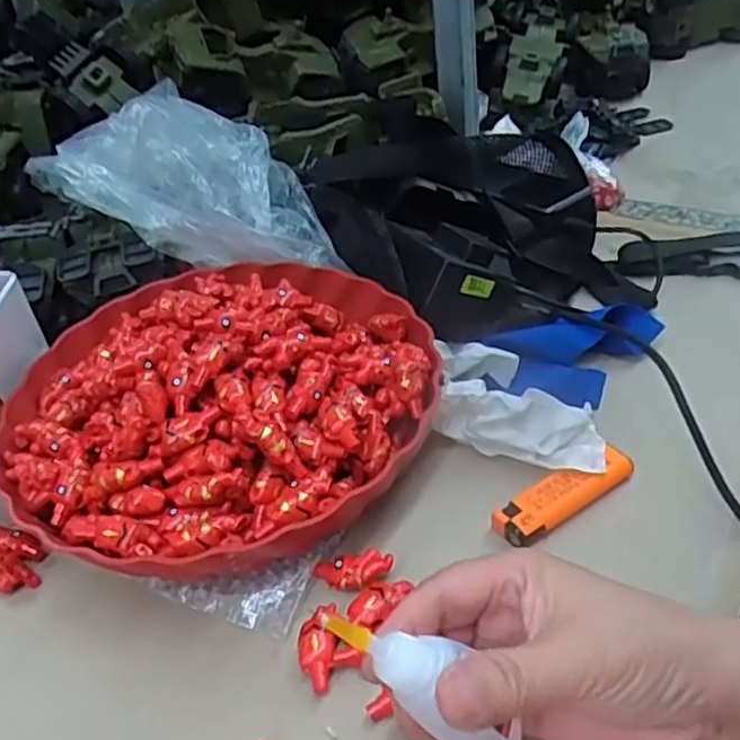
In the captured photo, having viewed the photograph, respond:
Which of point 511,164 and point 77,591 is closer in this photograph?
point 77,591

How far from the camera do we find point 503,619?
0.896 ft

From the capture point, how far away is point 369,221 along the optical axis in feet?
1.676

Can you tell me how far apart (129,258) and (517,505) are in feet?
1.064

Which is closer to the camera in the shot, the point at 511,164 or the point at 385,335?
the point at 385,335

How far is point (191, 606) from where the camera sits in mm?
362

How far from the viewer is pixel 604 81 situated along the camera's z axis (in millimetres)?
890

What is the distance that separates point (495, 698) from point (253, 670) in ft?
0.484

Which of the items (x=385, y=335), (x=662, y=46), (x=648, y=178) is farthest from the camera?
(x=662, y=46)

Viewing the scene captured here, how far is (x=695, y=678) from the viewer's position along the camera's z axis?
0.240 meters

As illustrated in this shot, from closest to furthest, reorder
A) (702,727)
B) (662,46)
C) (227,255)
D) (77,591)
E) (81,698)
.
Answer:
(702,727), (81,698), (77,591), (227,255), (662,46)

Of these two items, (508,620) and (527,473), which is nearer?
(508,620)

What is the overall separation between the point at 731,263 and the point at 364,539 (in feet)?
1.150

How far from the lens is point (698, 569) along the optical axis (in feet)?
1.155

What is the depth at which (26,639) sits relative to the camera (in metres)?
0.361

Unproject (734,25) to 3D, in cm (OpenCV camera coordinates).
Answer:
(51.7, -48.9, 102.6)

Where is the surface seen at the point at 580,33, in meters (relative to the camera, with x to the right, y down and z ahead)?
(0.261, -0.418, 0.898)

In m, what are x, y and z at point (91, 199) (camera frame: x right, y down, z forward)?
(-0.196, -0.120, 0.512)

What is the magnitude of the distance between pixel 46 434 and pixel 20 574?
0.074 meters

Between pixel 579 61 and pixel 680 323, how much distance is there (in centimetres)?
47.5

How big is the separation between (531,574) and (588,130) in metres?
0.597

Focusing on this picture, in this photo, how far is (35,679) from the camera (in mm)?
341

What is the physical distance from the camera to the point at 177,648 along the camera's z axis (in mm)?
345
